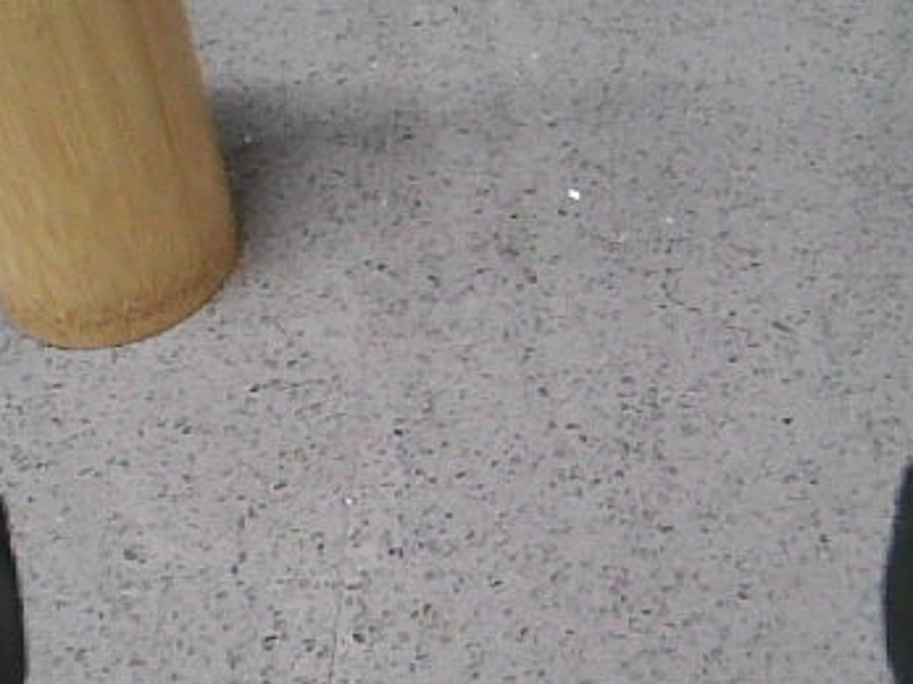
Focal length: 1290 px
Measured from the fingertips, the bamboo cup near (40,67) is 22.5cm away.
